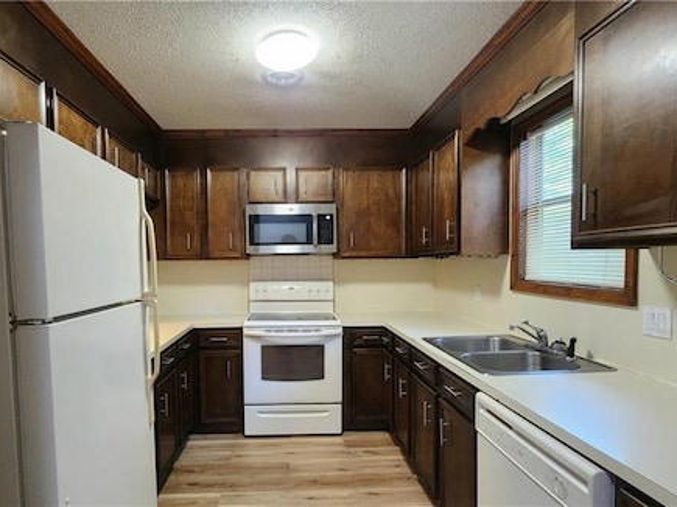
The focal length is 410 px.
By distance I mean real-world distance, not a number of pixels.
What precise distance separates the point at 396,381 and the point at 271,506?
119cm

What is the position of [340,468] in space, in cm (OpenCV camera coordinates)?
(0, 142, 273)

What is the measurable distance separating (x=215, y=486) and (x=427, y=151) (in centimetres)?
273

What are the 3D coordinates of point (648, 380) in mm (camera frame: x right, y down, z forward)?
(1129, 468, 1659)

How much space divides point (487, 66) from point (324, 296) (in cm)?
220

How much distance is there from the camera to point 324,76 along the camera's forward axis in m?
2.40

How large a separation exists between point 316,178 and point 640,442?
278 centimetres

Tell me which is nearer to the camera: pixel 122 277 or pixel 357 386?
pixel 122 277

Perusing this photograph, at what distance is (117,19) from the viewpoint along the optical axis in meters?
1.71

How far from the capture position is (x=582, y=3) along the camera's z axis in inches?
56.3

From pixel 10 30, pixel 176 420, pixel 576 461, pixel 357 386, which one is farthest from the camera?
pixel 357 386

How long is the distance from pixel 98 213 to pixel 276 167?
2253 mm

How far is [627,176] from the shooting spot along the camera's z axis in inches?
50.7

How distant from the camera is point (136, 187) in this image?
65.2 inches

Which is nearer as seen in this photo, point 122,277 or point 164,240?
point 122,277

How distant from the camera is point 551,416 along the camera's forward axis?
1284mm

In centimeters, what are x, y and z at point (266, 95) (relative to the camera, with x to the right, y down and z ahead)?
(-47, -102, 263)

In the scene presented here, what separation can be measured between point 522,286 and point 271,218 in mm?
1890

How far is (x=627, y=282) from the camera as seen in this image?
5.86 ft

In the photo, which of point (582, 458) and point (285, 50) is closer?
point (582, 458)

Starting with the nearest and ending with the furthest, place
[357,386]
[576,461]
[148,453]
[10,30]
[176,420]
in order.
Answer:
[576,461], [10,30], [148,453], [176,420], [357,386]

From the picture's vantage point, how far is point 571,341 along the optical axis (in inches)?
80.0

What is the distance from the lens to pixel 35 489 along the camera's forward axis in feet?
3.27
